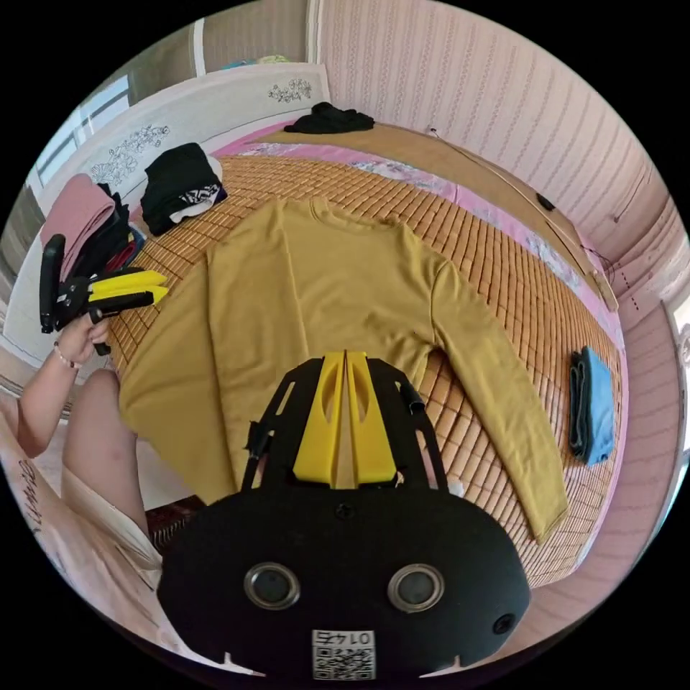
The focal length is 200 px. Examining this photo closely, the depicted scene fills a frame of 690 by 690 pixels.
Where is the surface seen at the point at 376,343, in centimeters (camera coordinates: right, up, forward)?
(4.3, 1.2, 29.0)

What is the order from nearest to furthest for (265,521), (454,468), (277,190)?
(265,521) < (454,468) < (277,190)

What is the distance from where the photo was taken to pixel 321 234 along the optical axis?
0.366m

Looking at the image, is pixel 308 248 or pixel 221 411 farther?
pixel 308 248

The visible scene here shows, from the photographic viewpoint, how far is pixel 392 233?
1.198 feet

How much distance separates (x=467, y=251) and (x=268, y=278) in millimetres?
433

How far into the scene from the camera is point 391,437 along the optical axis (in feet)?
0.225

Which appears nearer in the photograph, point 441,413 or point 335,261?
point 441,413

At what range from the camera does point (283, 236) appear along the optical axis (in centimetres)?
35.6

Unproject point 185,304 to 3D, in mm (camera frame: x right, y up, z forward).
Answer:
(-298, 88, 297)

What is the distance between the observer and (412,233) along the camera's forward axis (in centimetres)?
36.0

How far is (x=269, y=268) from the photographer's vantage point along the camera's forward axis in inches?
12.98

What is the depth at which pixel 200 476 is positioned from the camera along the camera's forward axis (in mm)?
212

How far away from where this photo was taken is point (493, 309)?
331 mm

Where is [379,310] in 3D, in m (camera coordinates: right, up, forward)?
(0.051, 0.065, 0.307)

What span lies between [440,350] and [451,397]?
0.247 ft

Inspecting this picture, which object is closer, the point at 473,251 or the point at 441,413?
the point at 441,413

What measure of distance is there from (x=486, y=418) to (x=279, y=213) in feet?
1.820

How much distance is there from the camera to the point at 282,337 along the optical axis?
28.1 centimetres

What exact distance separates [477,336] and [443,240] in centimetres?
24.5

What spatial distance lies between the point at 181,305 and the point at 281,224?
0.855 ft

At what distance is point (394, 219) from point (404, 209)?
0.108 meters

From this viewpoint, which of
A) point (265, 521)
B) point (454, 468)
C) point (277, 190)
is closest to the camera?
point (265, 521)
